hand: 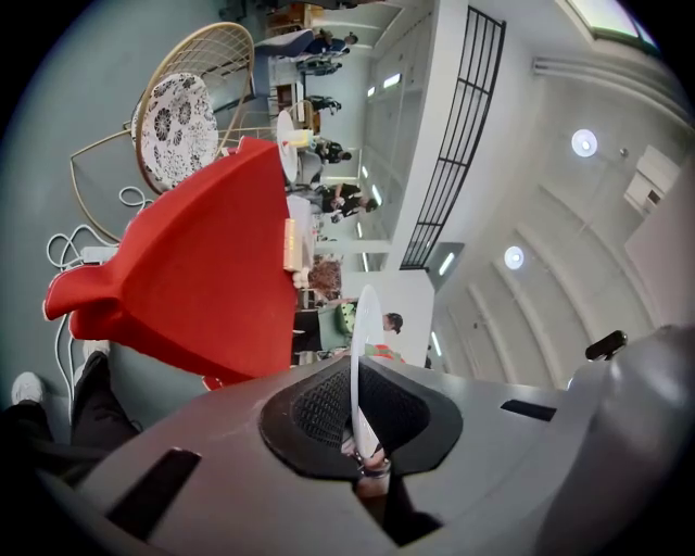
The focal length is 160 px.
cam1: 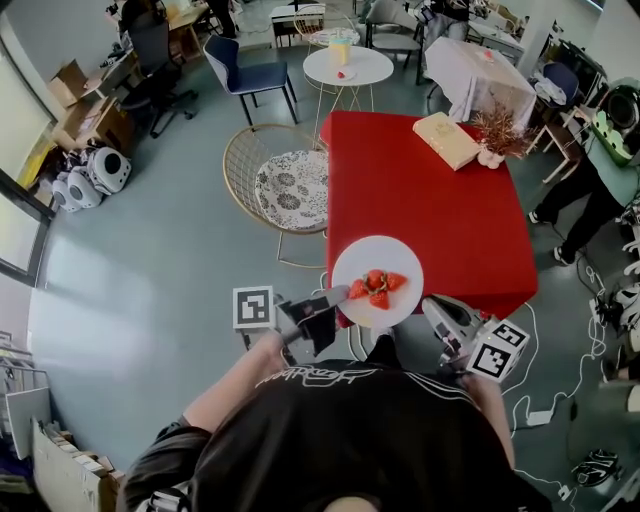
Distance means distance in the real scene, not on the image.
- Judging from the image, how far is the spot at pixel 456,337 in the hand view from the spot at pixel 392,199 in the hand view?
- Roughly 4.99 m
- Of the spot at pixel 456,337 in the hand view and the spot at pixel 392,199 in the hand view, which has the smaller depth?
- The spot at pixel 392,199 in the hand view
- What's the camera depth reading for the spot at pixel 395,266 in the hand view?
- Roughly 4.49 m
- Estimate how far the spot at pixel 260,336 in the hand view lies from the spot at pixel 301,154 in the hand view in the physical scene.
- Roughly 2.16 m
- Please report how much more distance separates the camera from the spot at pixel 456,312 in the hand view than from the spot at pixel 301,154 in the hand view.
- Roughly 3.52 m
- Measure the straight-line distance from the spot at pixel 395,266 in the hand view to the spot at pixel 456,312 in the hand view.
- Roughly 3.06 m
